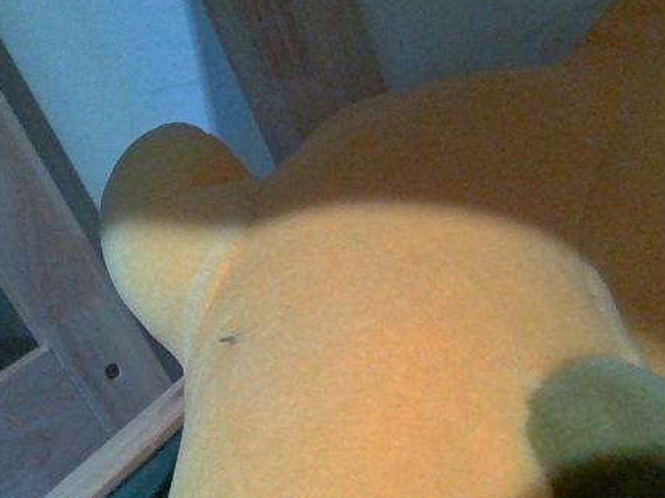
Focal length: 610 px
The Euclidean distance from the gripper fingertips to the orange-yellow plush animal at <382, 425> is 4.2cm.
